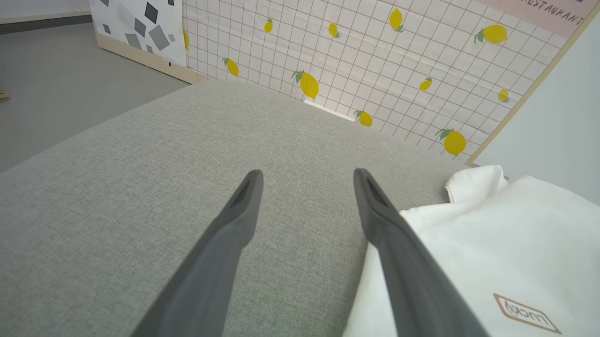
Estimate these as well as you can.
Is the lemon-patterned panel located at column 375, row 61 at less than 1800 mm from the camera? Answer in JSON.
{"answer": true}
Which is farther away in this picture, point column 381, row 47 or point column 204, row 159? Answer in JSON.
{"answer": "point column 381, row 47"}
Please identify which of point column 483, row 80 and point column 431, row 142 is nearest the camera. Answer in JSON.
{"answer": "point column 483, row 80"}
